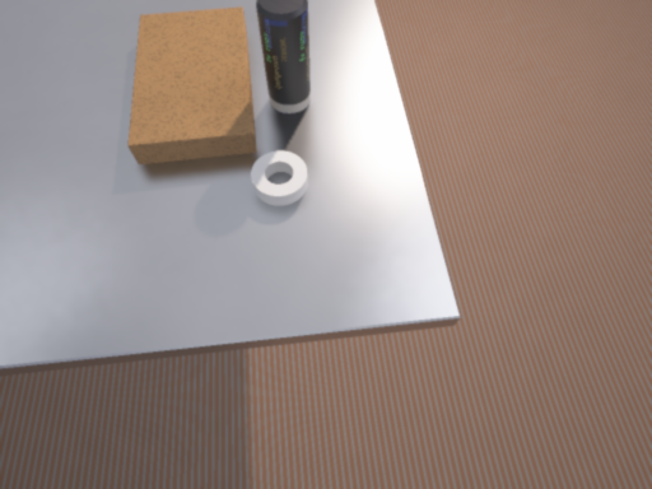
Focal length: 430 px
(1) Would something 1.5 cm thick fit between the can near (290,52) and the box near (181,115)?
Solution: Yes.
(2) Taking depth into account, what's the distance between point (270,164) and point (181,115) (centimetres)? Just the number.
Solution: 12.0
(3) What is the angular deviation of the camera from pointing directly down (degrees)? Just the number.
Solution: 28
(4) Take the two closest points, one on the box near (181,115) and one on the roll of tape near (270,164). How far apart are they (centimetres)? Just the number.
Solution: 2.2
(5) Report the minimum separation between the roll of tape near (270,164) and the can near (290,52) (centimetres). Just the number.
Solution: 7.1
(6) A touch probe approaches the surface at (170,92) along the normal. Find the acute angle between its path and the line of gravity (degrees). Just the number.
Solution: 0
